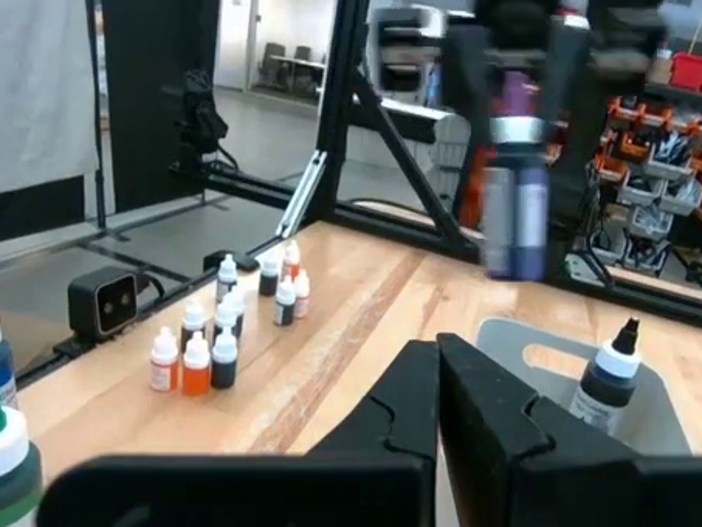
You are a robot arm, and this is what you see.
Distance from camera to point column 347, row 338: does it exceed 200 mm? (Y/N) Y.
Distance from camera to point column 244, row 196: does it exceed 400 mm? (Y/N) Y.
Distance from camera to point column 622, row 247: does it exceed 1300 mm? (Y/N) Y.
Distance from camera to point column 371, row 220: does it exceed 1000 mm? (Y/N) N.
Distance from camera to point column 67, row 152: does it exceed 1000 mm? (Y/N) Y.
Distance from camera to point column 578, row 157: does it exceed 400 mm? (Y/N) Y.
